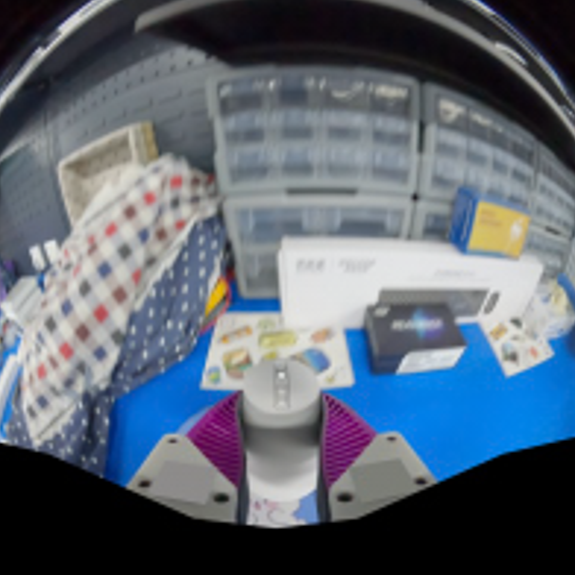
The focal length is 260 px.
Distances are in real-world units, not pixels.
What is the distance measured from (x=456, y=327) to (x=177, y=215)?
1.547ft

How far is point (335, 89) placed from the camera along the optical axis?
0.25 m

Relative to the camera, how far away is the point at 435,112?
9.44 inches

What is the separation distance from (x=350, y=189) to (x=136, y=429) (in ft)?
1.47

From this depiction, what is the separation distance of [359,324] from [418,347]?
11.2cm

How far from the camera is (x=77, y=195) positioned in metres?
0.43

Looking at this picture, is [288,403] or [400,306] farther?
[400,306]

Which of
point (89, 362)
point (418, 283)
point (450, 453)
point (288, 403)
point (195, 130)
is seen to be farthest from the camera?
point (195, 130)

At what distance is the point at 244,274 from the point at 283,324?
10.5 cm

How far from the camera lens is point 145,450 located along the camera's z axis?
24.1cm

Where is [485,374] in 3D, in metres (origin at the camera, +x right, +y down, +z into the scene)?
(0.320, 0.134, 0.297)

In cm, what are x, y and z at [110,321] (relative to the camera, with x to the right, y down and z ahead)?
(-22.5, 4.1, 26.8)

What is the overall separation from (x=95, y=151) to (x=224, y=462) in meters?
0.61

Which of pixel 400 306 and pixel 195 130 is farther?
pixel 195 130

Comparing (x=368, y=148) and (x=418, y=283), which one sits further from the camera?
(x=418, y=283)

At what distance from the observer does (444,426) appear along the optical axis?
0.25 metres

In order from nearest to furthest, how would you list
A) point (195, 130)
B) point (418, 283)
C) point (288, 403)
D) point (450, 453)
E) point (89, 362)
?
1. point (288, 403)
2. point (450, 453)
3. point (89, 362)
4. point (418, 283)
5. point (195, 130)

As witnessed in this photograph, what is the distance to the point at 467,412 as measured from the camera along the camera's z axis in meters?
0.26

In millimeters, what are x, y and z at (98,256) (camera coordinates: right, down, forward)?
(-240, -42, 260)

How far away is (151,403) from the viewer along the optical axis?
299 mm

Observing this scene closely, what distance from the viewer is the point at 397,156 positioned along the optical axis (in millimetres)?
295

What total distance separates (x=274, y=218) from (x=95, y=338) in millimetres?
300

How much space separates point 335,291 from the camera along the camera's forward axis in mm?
358
